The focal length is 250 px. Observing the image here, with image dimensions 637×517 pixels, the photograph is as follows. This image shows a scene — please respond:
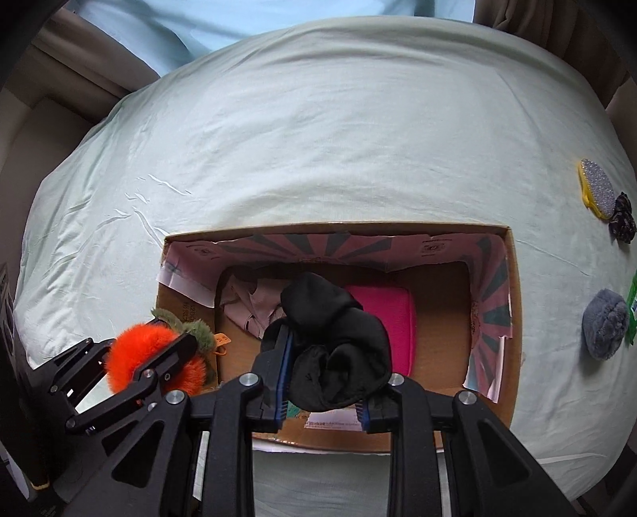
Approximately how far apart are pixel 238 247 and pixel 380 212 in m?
0.16

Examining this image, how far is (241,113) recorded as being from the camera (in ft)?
1.11

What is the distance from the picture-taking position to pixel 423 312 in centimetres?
23.0

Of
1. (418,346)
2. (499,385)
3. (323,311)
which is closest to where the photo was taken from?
(323,311)

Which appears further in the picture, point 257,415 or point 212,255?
point 212,255

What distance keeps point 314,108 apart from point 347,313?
0.33 m

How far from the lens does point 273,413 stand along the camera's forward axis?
66 mm

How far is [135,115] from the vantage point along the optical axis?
472 mm

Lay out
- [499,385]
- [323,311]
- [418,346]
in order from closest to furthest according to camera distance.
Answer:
[323,311]
[499,385]
[418,346]

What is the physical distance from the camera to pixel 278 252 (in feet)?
0.74

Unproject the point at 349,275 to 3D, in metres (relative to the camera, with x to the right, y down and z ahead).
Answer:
(0.031, 0.004, 0.246)

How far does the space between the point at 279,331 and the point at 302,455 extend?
0.750 feet

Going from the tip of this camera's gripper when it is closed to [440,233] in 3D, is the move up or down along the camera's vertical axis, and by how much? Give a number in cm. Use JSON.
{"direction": "up", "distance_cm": 6.4}

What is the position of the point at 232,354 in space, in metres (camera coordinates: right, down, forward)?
(-0.103, 0.099, 0.267)

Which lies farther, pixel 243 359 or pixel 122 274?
pixel 122 274

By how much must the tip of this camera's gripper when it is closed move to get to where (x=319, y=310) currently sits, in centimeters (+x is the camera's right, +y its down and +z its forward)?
(-0.1, -2.0, -2.8)

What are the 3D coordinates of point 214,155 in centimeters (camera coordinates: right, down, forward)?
(-16.7, -18.4, 33.5)

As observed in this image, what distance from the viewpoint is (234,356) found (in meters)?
0.27

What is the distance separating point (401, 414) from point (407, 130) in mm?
320

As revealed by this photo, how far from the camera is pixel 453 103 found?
10.11 inches

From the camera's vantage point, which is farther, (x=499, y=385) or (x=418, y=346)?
(x=418, y=346)

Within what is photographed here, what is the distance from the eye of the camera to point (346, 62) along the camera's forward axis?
31.0cm

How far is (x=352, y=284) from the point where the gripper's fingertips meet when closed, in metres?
0.12

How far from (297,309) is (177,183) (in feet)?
1.22

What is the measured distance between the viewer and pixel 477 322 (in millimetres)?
197

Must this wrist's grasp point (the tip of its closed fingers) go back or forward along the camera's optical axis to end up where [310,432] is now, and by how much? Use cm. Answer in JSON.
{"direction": "forward", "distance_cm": 3.3}

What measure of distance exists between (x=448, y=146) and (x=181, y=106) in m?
0.55
